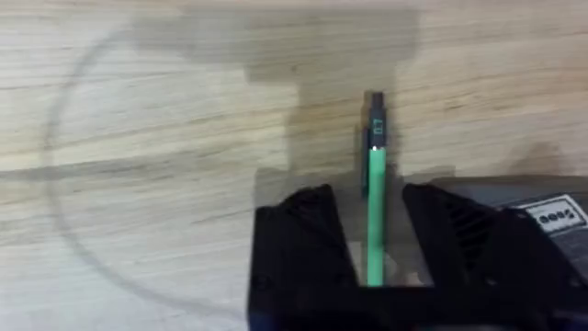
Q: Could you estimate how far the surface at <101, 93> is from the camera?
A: 19.1 cm.
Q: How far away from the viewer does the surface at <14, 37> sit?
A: Somewhere near 18.2 cm.
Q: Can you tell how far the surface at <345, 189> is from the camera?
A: Depth: 21.4 cm.
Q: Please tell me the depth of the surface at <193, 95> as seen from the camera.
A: The camera is 19.5 cm from the surface at <193, 95>.
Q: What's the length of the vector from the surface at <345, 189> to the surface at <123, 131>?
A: Roughly 13.9 cm in a straight line.
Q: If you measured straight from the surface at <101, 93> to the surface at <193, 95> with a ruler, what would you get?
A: ~5.2 cm
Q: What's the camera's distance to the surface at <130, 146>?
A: Depth: 19.9 cm.
